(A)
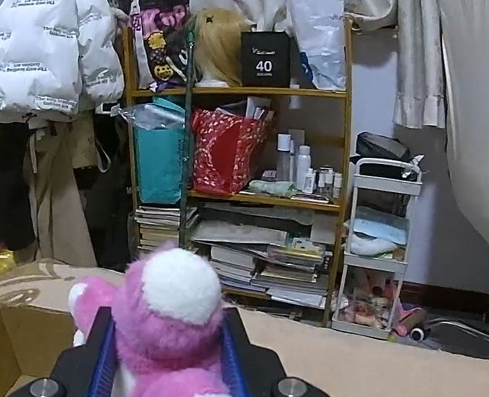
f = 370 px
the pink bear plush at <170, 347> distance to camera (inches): 3
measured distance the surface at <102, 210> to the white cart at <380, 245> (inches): 36
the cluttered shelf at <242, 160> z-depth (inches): 44
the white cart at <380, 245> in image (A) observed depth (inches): 40
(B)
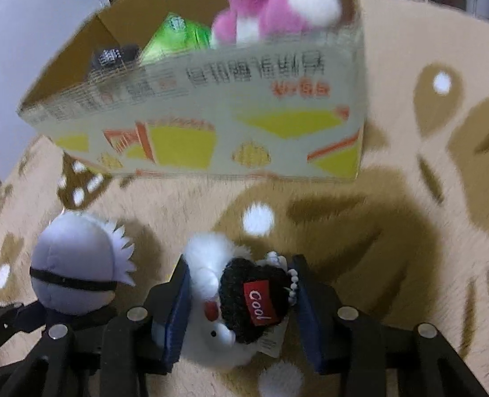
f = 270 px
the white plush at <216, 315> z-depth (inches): 4
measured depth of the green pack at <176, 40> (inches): 6
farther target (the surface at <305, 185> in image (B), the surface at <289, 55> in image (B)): surface at <305, 185> in image (B)
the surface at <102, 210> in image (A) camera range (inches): 49
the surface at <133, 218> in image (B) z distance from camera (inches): 8
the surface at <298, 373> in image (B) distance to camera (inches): 5
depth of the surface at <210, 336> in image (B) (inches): 4
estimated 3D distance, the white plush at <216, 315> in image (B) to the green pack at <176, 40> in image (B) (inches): 6
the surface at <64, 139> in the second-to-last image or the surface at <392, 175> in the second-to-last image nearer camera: surface at <392, 175> in the second-to-last image
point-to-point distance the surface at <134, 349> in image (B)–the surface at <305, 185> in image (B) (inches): 6
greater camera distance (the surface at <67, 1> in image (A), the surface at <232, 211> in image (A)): surface at <232, 211> in image (A)
